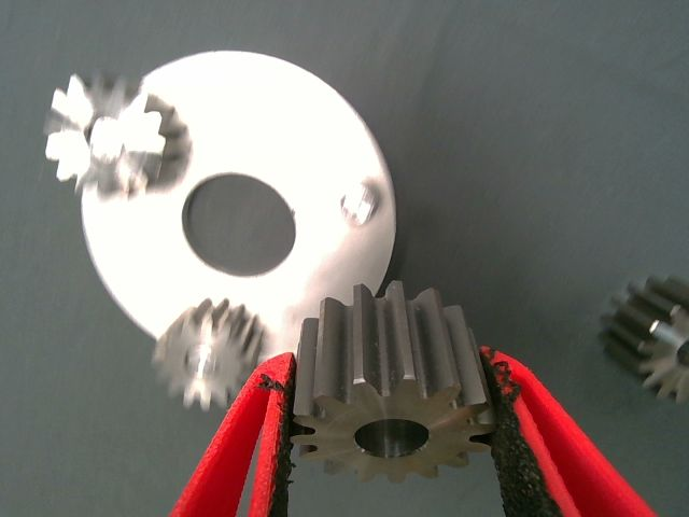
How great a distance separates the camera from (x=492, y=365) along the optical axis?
0.082 m

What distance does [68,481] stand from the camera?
0.223m

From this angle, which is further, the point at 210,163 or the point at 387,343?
the point at 210,163

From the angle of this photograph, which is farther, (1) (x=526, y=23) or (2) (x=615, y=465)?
(2) (x=615, y=465)

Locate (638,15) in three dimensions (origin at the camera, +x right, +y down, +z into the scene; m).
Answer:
(0.123, -0.101, 0.174)

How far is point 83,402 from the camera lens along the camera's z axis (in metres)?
0.208

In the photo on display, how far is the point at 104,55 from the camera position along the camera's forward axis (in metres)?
0.162

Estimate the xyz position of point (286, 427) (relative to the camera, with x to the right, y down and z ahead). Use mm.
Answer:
(-12, 33, 78)

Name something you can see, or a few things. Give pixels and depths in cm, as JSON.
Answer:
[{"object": "peg", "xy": [357, 206], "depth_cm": 18.1}, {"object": "plate", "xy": [291, 130], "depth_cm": 17.0}, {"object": "smaller gear", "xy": [391, 393], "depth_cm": 7.5}]

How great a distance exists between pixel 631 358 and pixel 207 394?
19.1cm

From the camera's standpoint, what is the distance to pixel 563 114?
182 millimetres

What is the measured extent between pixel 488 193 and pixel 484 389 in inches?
4.98

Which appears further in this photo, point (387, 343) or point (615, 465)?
point (615, 465)

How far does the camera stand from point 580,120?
0.184 metres

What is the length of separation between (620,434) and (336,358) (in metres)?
0.229

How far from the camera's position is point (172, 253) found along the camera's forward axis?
0.182 metres

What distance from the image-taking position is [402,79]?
0.173 meters

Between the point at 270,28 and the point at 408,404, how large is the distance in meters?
0.154
